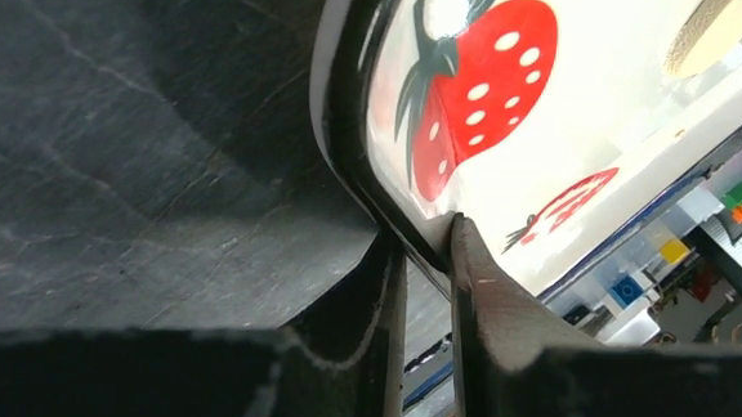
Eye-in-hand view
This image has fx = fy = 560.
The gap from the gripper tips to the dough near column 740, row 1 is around 4.5 inches.
